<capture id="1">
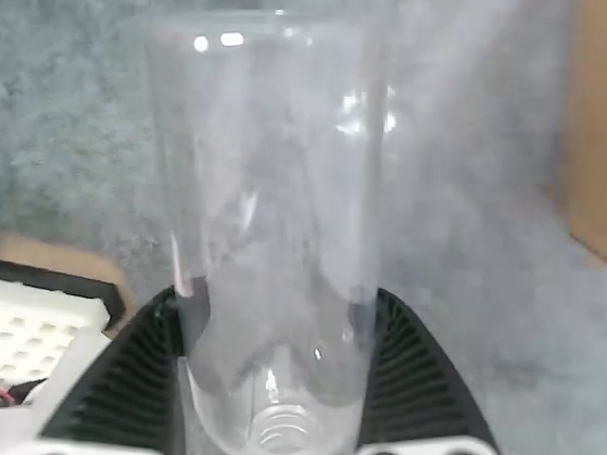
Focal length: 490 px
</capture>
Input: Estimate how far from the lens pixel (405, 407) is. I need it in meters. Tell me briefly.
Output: Around 0.091 m.
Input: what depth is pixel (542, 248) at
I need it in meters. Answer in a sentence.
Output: It's 0.205 m away.
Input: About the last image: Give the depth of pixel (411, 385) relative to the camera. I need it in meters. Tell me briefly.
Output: Close to 0.095 m.
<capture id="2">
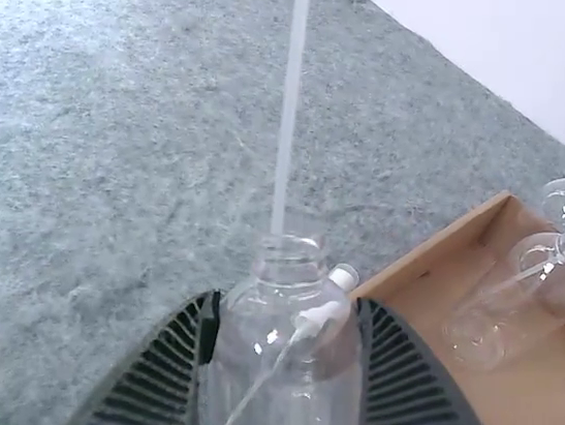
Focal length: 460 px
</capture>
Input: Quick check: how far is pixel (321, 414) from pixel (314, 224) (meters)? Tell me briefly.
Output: Somewhere around 0.197 m.
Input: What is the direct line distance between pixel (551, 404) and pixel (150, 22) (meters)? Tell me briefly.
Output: 0.422 m or so.
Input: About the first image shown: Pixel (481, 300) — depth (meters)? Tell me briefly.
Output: Looks like 0.213 m.
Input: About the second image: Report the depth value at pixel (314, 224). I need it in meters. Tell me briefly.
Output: Looks like 0.316 m.
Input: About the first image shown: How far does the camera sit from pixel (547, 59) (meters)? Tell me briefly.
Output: Estimated at 0.174 m.
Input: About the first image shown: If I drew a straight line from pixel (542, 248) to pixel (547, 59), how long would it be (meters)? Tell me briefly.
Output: Best guess: 0.076 m.
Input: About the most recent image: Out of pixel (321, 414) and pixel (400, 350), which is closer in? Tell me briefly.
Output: Should be pixel (400, 350).
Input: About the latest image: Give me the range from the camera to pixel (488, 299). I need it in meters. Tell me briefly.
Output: Roughly 0.283 m from the viewpoint.
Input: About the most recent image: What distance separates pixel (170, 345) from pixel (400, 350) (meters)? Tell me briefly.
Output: Best guess: 0.051 m.
